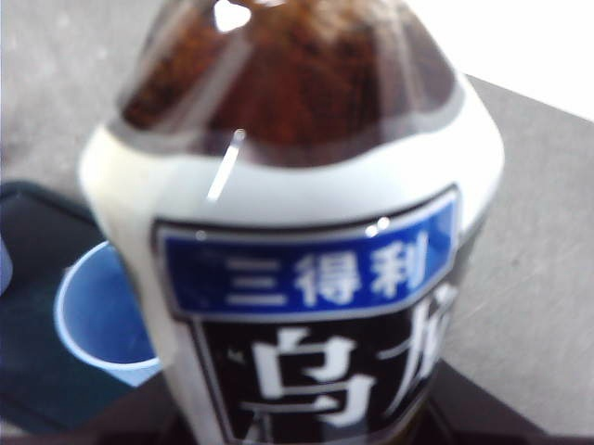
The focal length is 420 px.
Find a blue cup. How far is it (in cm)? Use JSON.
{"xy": [99, 326], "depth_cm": 26.2}
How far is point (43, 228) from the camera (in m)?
0.369
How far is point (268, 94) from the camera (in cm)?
6.7
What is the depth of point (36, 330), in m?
0.319
